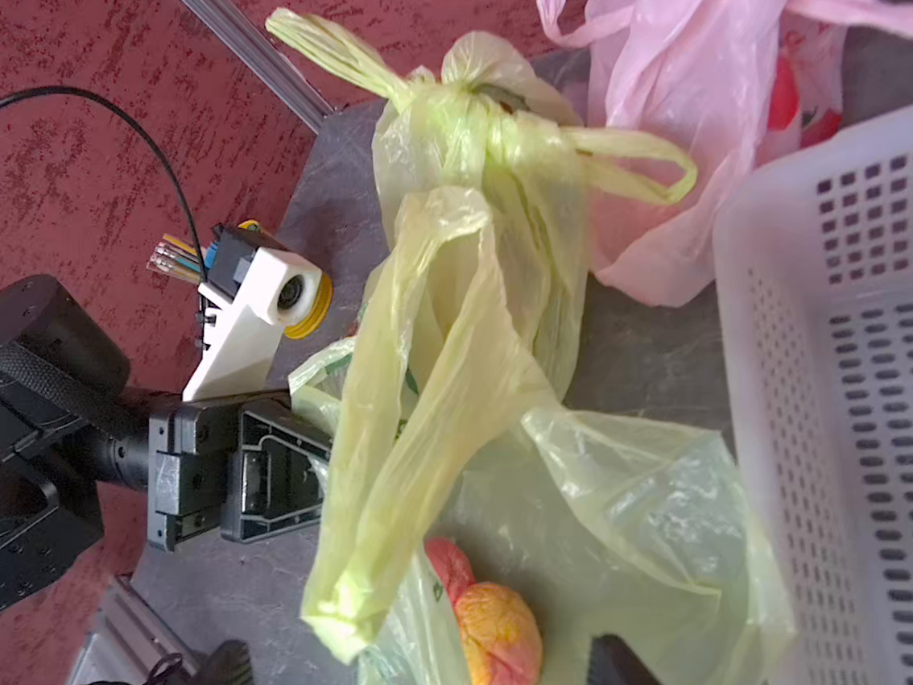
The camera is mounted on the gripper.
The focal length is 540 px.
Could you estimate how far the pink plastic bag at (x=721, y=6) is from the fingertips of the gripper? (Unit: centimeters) 33.9 centimeters
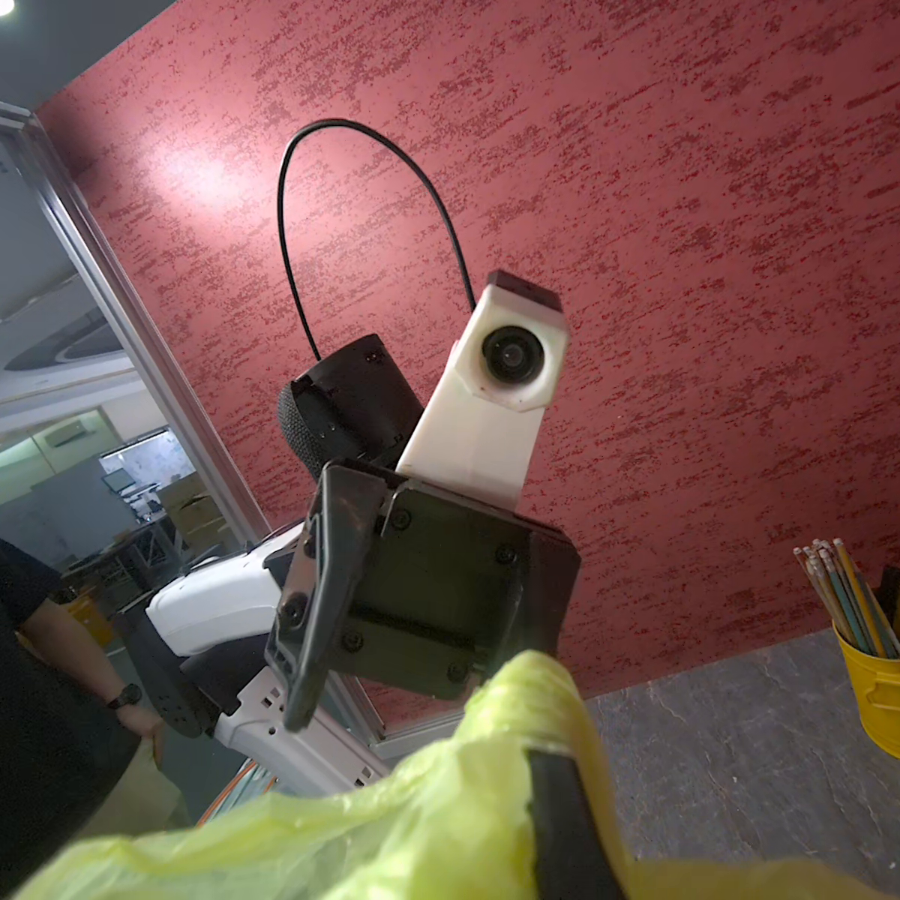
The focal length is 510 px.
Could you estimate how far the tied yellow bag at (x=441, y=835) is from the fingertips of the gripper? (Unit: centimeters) 3.0 centimeters
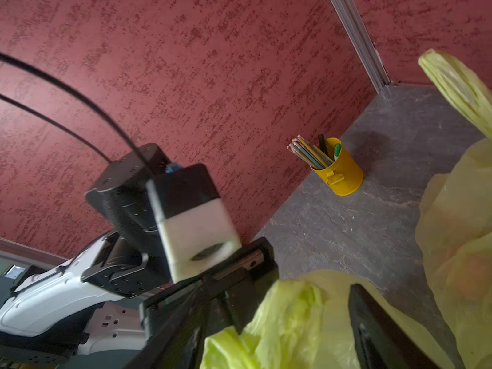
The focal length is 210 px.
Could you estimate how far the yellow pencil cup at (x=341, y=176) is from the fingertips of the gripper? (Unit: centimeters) 43.2 centimeters
